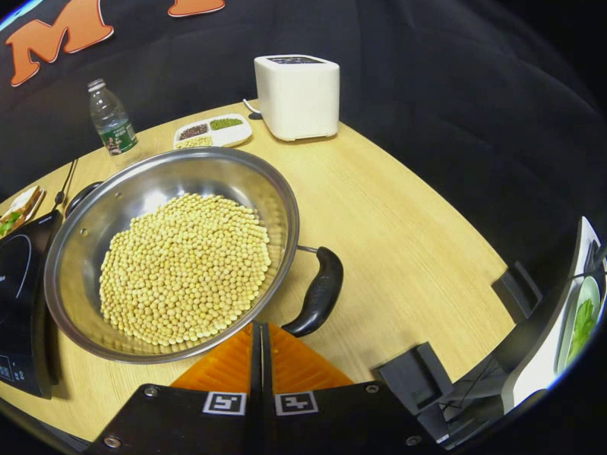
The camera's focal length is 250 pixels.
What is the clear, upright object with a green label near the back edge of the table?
A plastic bottle
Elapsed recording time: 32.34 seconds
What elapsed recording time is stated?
The stated elapsed recording time is 32.34 seconds.
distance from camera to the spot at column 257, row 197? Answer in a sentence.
From where the picture was taken, the spot at column 257, row 197 is about 10.0 inches away.
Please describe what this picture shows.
A gripper with orange fingers faces a wooden table holding a wide metal pot of yellowish beans, a plastic bottle, a small divided dish and a white appliance, against a dark backdrop.
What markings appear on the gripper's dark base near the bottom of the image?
Two square black-and-white fiducial-style markers are visible on it.
